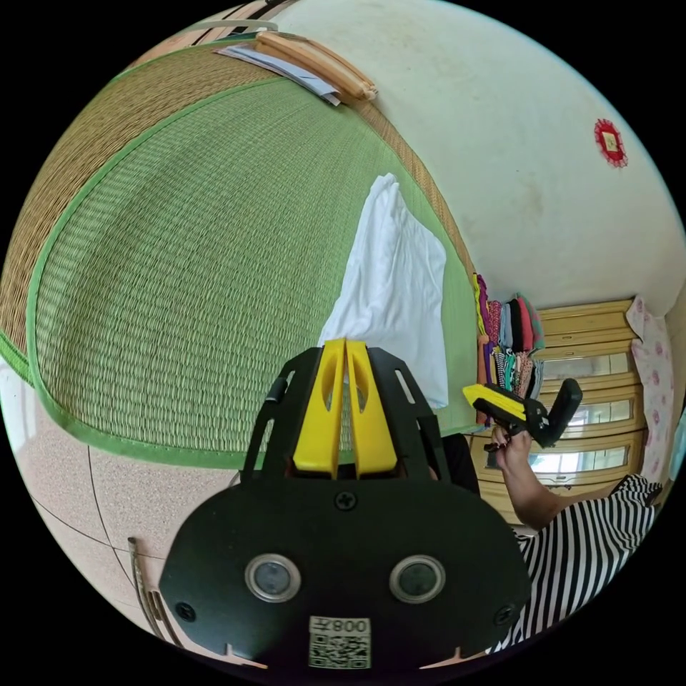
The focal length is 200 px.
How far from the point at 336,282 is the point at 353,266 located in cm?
4.0

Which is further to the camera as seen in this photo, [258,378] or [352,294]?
[352,294]

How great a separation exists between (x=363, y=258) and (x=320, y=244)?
2.97 inches

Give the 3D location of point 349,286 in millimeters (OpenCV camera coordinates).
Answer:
(3, -93, 287)

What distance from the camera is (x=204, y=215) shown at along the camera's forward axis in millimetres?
151

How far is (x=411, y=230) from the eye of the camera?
48.1 centimetres

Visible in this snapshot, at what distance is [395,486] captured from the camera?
5.0 centimetres

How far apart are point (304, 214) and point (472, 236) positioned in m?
1.52

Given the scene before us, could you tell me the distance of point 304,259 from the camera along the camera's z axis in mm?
248

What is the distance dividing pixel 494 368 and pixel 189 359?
1436mm

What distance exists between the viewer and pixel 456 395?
0.69m

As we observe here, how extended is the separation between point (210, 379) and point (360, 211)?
1.270ft

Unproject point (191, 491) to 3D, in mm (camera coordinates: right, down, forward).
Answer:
(-699, 643, 596)

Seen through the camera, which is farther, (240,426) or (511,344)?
(511,344)

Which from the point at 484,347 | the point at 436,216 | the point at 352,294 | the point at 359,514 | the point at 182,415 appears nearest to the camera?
the point at 359,514

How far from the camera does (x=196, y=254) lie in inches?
5.87

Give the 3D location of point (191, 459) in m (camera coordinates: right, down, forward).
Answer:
(-0.138, 0.098, 0.129)

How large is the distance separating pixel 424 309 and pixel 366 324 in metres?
0.26

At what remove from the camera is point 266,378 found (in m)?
0.20

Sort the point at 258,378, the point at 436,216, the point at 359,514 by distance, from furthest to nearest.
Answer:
1. the point at 436,216
2. the point at 258,378
3. the point at 359,514

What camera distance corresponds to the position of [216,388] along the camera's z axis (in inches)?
6.25

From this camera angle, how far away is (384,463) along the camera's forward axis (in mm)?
62

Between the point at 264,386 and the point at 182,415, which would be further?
the point at 264,386
